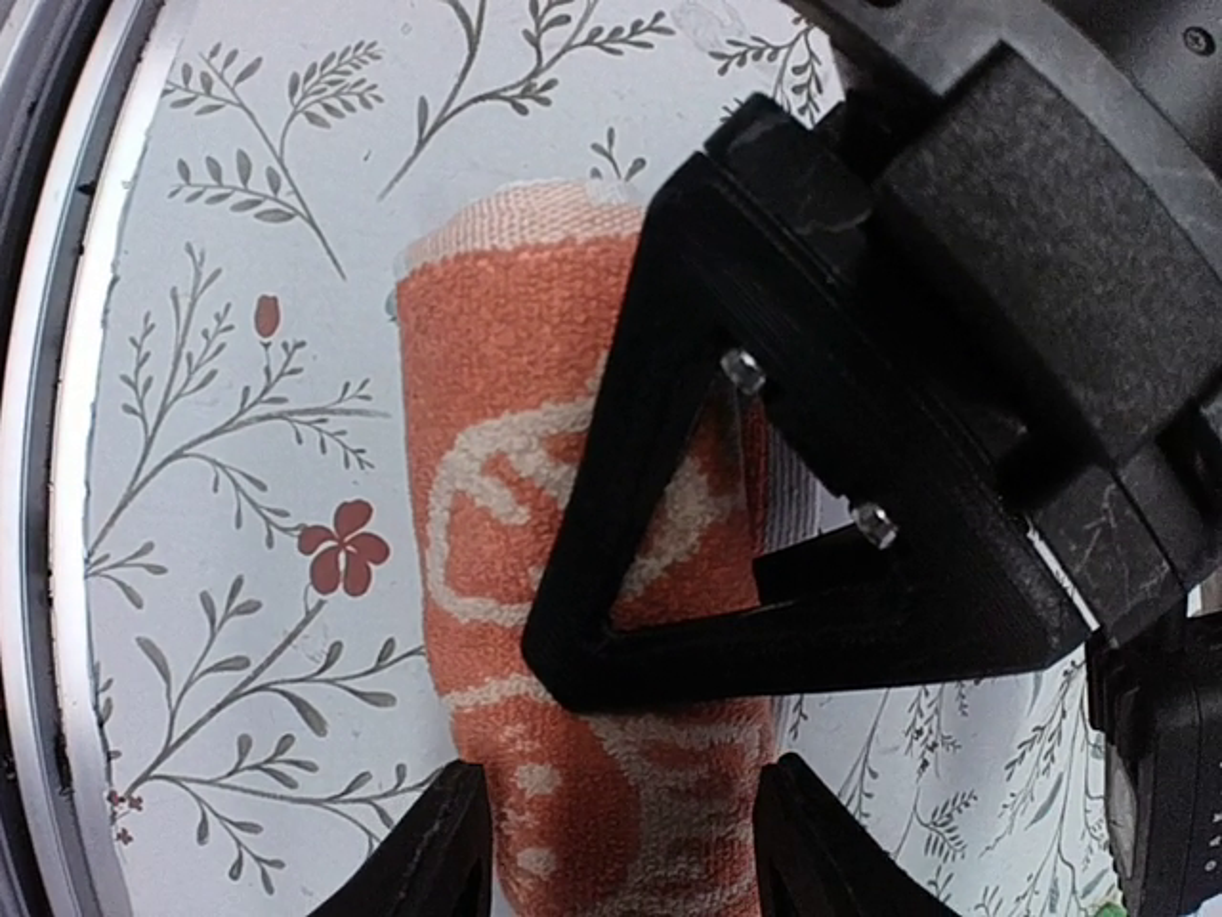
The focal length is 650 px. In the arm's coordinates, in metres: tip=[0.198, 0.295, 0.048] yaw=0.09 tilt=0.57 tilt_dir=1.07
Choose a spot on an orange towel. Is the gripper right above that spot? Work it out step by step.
Orange towel: pixel (621, 810)
Where the gripper would land: (613, 775)
Gap right in the picture ≈ 0.001 m
Gap up in the picture ≈ -0.007 m
Picture right, in the arm's axes = (cos(yaw), sin(yaw)) = (cos(0.09), sin(0.09)) = (0.996, 0.090)
Picture up, in the arm's axes = (-sin(yaw), cos(yaw)) = (-0.090, 0.996)
Move = gap right × picture right + gap up × picture up = 0.001 × (0.996, 0.090) + (-0.007) × (-0.090, 0.996) = (0.002, -0.007) m
Target = tip + move = (0.198, 0.295) + (0.002, -0.007) = (0.200, 0.288) m
Length of the move = √(0.002² + (-0.007)²) = 0.007 m
Lined up (within 0.02 m)? 0.007 < 0.02, so yes
